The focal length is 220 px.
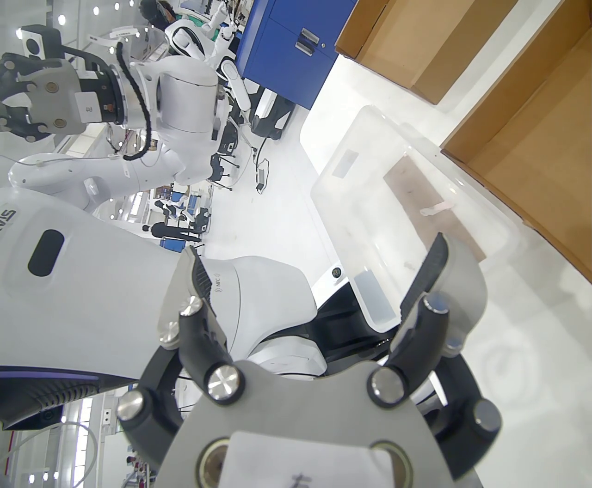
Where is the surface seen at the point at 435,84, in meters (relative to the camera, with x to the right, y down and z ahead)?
(0.198, -0.225, 0.327)

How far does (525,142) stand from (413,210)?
157 millimetres

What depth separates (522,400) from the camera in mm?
223

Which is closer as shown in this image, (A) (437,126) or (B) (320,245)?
(A) (437,126)

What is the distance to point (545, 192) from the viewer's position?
0.234 metres

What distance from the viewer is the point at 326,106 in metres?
0.610

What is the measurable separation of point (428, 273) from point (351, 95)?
0.571 metres

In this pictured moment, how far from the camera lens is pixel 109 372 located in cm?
26.4

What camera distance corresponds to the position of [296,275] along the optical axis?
53.6 centimetres

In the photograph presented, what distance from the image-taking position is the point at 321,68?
131.3 centimetres

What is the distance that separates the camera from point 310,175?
1891 mm

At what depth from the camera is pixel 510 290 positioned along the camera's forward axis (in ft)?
0.830

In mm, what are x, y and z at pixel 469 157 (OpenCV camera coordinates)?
(223, -101, 296)

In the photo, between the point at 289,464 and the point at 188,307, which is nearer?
the point at 289,464

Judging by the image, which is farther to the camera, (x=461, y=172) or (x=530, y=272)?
(x=461, y=172)

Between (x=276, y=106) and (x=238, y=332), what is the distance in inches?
94.46

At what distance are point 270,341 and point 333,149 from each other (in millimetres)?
474

